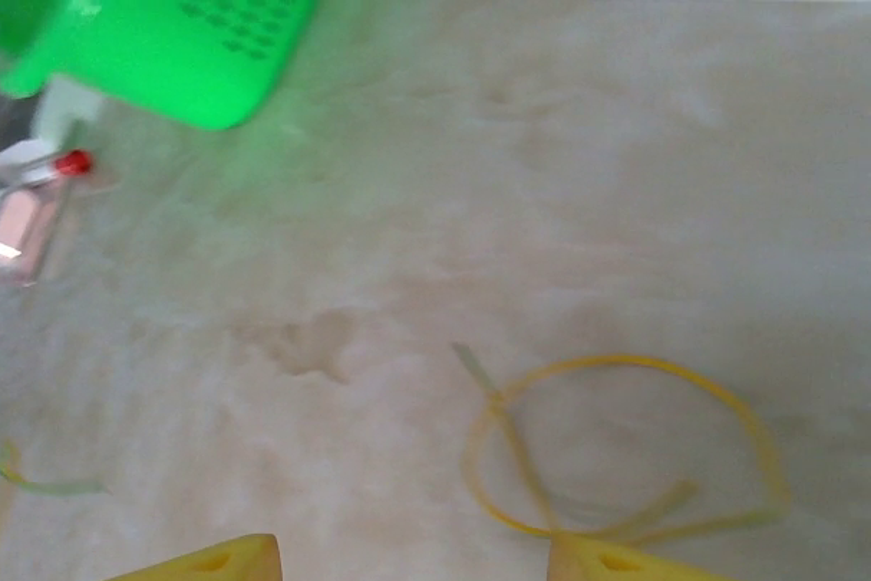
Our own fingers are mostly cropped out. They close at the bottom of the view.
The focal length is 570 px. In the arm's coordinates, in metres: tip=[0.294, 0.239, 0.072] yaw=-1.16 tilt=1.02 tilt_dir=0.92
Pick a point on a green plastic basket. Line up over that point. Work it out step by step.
Green plastic basket: at (200, 63)
Going straight down, the gripper lands at: (565, 567)
Error right in the picture ≈ -0.126 m
Error up in the picture ≈ 0.212 m
Picture right, in the arm's axes = (cos(yaw), sin(yaw)) = (cos(-1.16), sin(-1.16)) = (0.399, -0.917)
Picture up, in the arm's axes = (-sin(yaw), cos(yaw)) = (0.917, 0.399)
Move = error right · picture right + error up · picture up = -0.126 · (0.399, -0.917) + 0.212 · (0.917, 0.399) = (0.144, 0.200) m
Target = tip + move = (0.294, 0.239) + (0.144, 0.200) = (0.438, 0.439) m
Distance to move = √(0.144² + 0.200²) = 0.246 m
Lined up before the move (within 0.02 m)? 0.246 ≥ 0.02, so no
